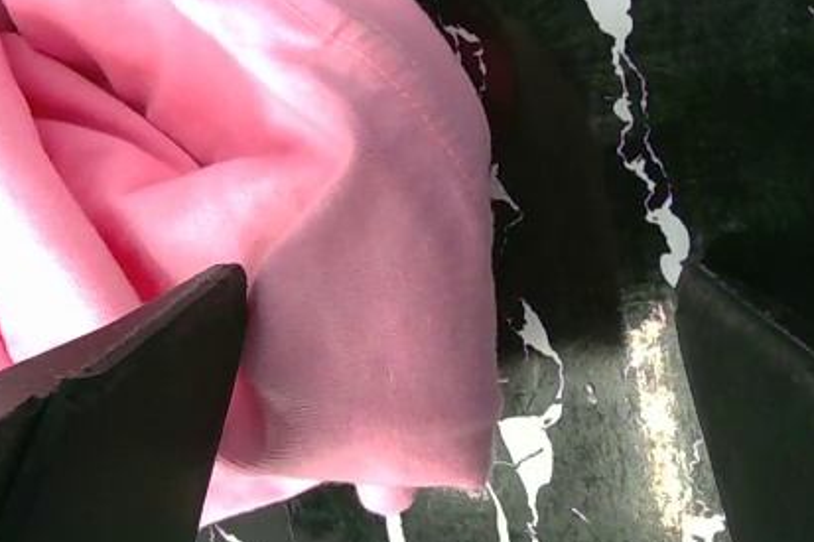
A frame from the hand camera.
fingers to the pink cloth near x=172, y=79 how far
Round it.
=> 4 in.
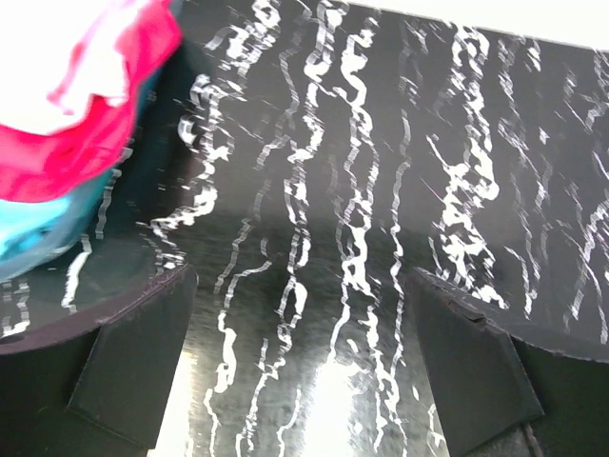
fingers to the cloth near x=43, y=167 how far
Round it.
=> 8 in.
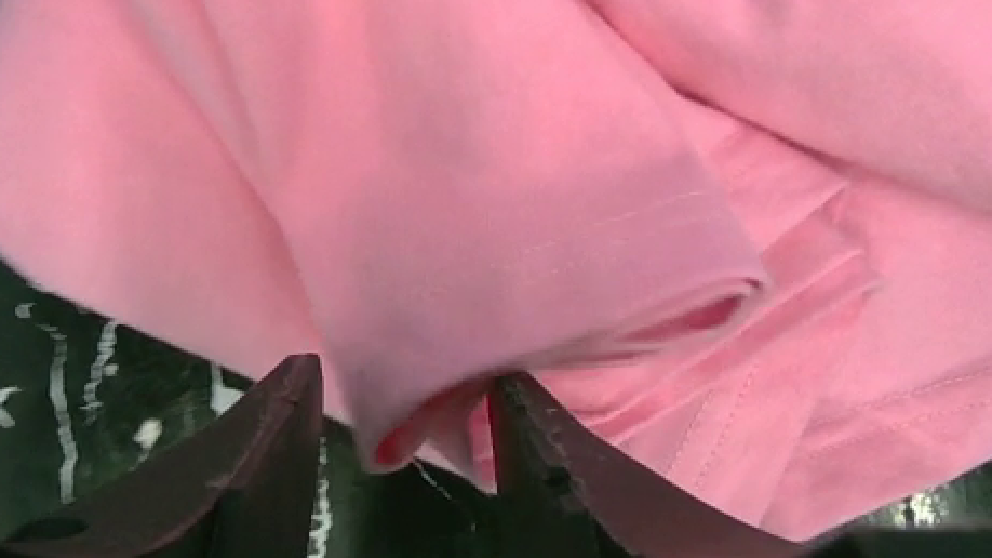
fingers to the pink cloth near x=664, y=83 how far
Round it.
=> 3 in.
